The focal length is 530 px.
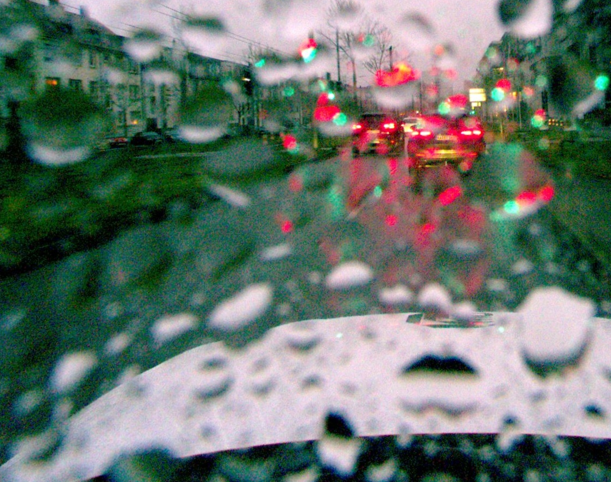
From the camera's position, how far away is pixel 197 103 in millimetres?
83835

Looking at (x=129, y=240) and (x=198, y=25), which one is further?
(x=198, y=25)

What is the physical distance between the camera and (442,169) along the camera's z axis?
11.5m

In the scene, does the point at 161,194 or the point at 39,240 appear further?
the point at 161,194

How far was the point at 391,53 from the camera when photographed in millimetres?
45712

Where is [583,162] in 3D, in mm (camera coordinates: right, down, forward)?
(6509, -1646, 11416)

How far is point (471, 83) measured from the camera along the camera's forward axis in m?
61.3

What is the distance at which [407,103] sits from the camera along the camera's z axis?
11.4m

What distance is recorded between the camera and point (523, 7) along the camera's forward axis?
14762mm

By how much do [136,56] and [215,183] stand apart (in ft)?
205

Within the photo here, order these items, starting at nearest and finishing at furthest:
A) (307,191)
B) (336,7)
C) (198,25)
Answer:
1. (307,191)
2. (336,7)
3. (198,25)

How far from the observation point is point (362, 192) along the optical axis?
1050 cm

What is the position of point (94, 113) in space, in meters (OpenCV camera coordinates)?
(-21.79, -13.74, 62.49)

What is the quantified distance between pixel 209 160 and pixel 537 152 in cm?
1124

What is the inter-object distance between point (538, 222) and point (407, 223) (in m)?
4.95

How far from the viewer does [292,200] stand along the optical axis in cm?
1010

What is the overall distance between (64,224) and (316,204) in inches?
137

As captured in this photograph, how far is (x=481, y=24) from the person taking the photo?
5857 cm

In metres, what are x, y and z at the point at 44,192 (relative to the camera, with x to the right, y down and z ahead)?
(-5.43, -1.21, 13.35)

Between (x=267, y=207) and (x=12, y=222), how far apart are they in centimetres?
325

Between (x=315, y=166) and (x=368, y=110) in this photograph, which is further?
(x=368, y=110)

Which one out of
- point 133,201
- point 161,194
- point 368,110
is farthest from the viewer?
point 368,110

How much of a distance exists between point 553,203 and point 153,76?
234ft
